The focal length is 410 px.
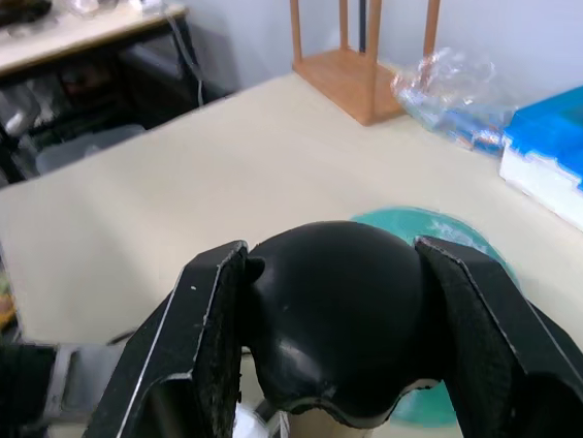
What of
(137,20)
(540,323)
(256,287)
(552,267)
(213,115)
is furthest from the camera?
(137,20)

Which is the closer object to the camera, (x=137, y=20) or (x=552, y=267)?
(x=552, y=267)

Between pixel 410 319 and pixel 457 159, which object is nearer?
pixel 410 319

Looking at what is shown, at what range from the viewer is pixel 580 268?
42.7 cm

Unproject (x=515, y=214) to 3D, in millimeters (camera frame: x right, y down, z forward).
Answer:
(280, -6, 496)

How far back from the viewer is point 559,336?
6.0 centimetres

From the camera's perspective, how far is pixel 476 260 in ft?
0.244

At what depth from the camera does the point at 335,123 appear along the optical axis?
2.315ft

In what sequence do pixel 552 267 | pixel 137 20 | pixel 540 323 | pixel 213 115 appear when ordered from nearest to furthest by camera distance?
pixel 540 323
pixel 552 267
pixel 213 115
pixel 137 20

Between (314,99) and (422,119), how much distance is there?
0.221 meters

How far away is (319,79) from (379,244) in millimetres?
779

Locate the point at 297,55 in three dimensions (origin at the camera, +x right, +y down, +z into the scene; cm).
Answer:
(1.4, -35.8, 87.9)

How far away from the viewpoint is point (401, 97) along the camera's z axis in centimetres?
68.4

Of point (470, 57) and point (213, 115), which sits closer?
point (470, 57)

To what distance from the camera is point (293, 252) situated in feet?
0.278

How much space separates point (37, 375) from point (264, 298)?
0.298m

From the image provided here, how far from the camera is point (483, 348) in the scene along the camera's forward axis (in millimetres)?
64

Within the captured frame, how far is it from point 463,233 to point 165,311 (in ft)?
0.902

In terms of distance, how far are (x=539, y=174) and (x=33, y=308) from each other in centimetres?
63.8

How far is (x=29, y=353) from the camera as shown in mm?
297

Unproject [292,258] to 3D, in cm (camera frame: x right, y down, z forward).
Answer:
(0.0, 0.8, 8.3)

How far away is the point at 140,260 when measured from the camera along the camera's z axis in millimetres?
516
